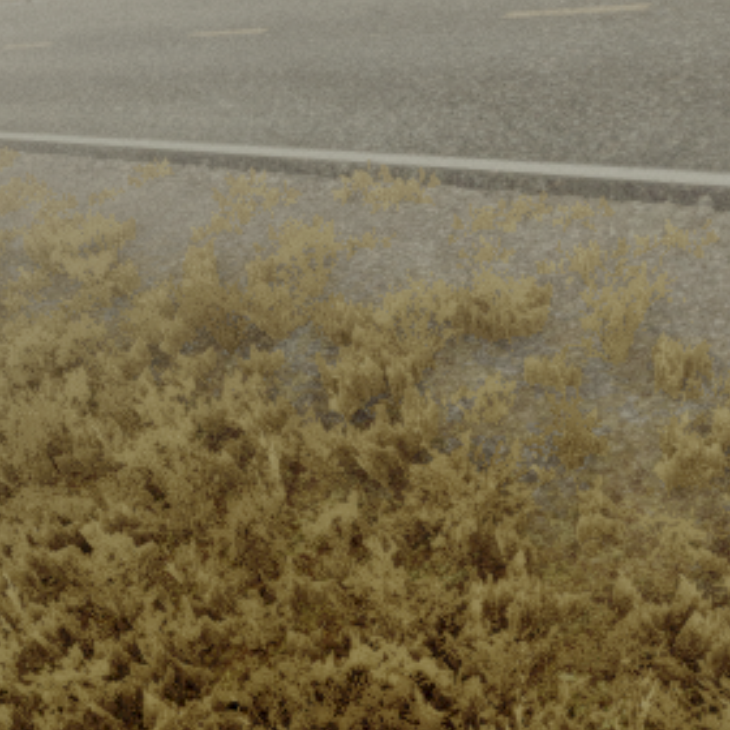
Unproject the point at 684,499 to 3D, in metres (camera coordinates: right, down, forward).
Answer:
(1.81, 0.83, 5.26)

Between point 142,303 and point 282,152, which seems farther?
point 282,152

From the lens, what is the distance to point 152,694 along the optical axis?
4.43 m

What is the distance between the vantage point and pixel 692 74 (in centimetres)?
952

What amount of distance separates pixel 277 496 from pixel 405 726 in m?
2.06

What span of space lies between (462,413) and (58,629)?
3193 mm

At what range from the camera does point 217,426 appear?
6.68 meters

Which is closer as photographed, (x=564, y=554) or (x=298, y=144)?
(x=564, y=554)

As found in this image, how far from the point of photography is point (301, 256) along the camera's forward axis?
24.7 feet

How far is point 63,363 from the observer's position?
735 centimetres

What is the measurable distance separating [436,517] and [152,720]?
2079 millimetres

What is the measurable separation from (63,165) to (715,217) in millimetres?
8656

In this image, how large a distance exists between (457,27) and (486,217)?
5.08m

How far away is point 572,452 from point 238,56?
10219mm

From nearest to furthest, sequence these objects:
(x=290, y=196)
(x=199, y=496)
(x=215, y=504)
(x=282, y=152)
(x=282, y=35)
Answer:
(x=199, y=496) → (x=215, y=504) → (x=290, y=196) → (x=282, y=152) → (x=282, y=35)

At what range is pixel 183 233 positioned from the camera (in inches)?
377

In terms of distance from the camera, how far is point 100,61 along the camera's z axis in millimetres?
15496

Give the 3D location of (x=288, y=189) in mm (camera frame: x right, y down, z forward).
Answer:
(-945, -1913, 9922)

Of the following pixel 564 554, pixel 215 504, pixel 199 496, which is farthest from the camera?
pixel 215 504

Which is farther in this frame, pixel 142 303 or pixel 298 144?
pixel 298 144

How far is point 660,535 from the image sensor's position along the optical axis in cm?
498

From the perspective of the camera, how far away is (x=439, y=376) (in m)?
6.58

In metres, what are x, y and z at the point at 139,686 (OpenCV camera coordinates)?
(-1.32, 1.90, 4.56)
